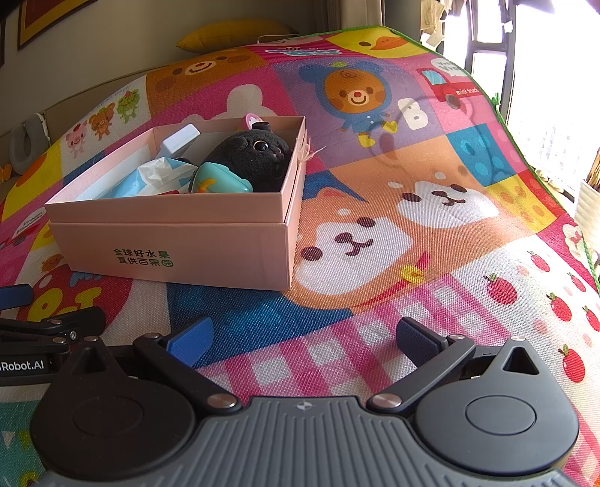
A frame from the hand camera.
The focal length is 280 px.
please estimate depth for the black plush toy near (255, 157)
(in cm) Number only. 18
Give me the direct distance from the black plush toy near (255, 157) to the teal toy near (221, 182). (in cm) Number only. 4
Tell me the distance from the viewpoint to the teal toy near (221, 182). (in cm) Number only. 16
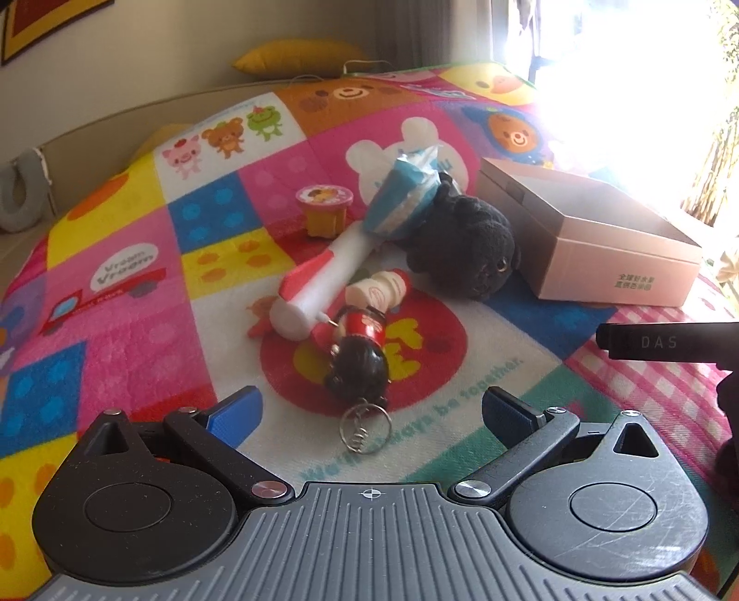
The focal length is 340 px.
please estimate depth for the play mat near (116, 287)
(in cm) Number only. 27
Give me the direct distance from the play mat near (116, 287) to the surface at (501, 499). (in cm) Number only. 35
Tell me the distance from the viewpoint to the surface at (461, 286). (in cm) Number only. 23
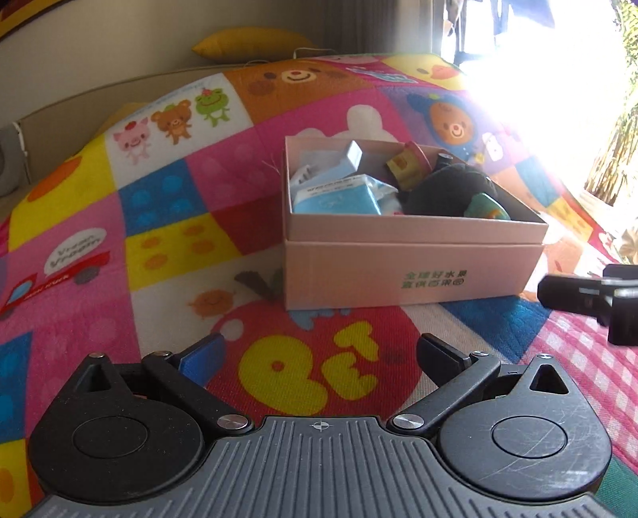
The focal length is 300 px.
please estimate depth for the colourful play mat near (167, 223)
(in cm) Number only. 29
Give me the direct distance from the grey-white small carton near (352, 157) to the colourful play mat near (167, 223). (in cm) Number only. 20
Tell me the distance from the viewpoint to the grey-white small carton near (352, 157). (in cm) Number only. 27
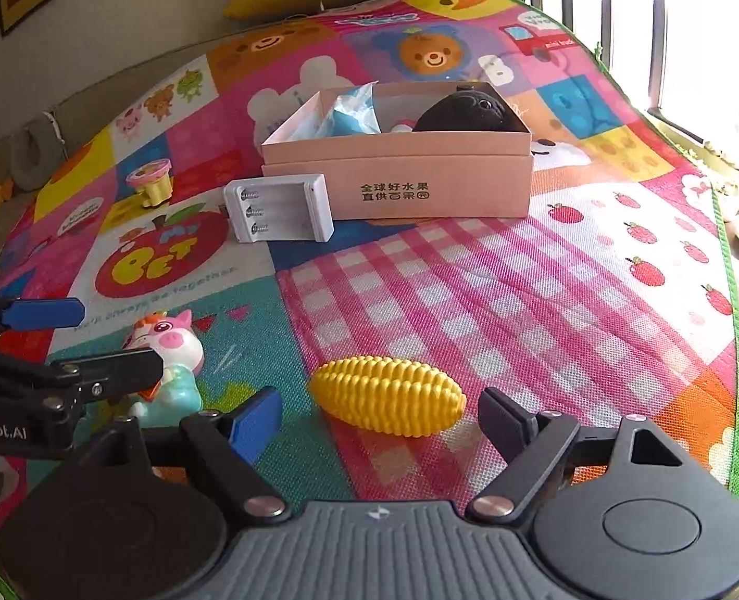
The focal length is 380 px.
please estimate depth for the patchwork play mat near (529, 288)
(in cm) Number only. 21
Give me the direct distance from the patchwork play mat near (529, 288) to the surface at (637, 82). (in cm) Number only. 302
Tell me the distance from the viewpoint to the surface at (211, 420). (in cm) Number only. 9
